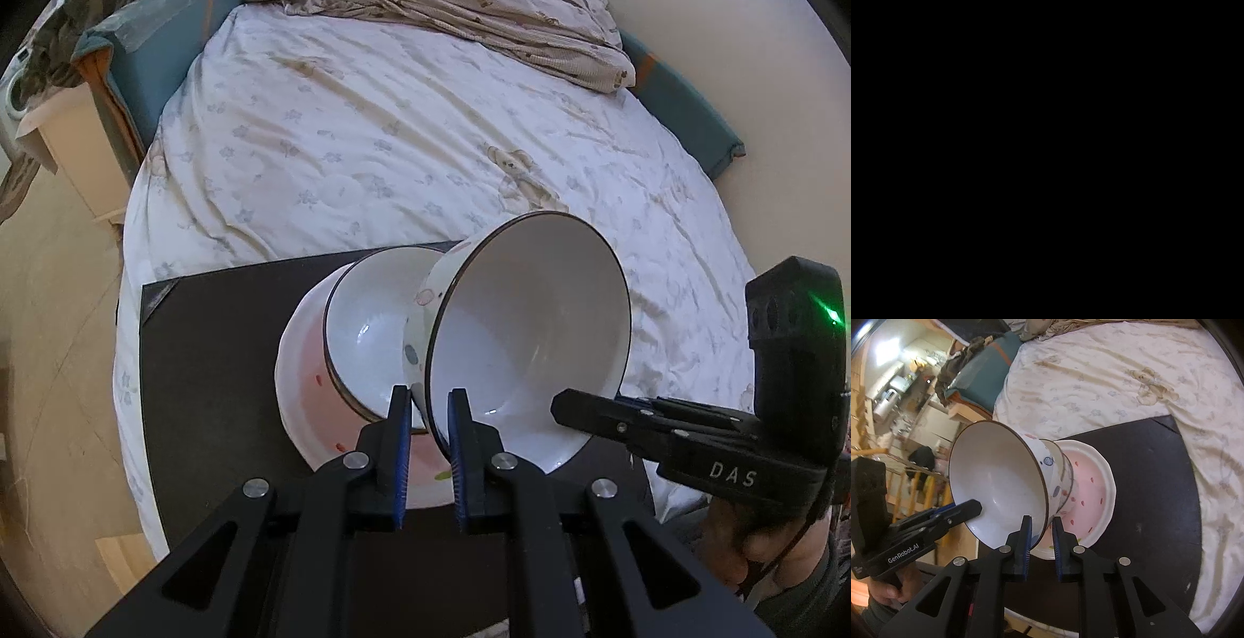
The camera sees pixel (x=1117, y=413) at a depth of 25.4 centimetres.
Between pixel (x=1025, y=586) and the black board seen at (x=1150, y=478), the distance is 30.1 centimetres.
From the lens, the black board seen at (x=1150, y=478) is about 19.0 centimetres away.
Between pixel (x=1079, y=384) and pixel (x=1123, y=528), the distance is 35.7 centimetres.
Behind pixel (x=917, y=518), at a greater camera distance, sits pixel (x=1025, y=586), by 12.0 centimetres.
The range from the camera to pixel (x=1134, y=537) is 17.9 centimetres.
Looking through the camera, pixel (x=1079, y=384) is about 33.3 centimetres away.
